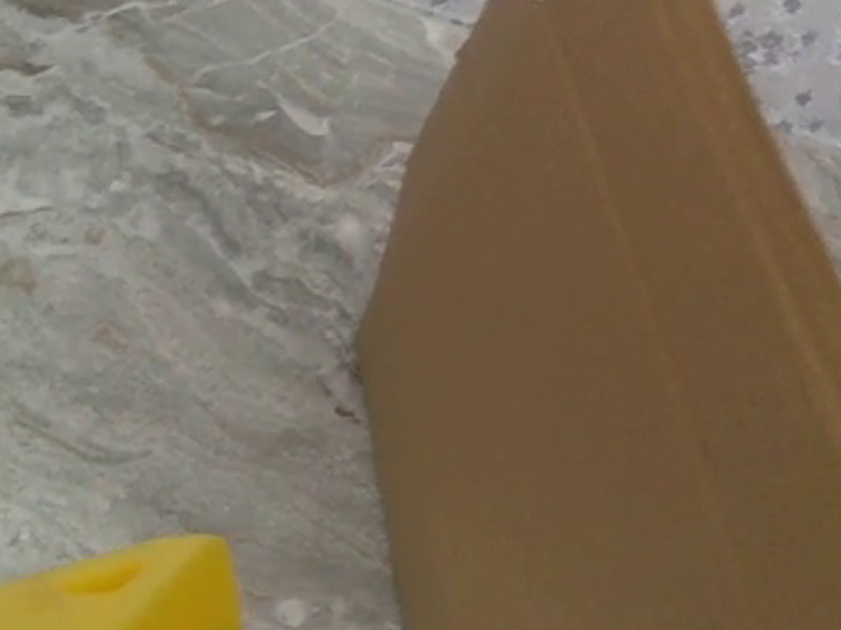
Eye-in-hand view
(1) Estimate the distance from the camera to the cardboard at (x=648, y=440). Round it.
Solution: That's 22 cm.
(2) Before grasping the cardboard at (x=648, y=440), should you move the gripper right? Yes or no?
Solution: Yes.
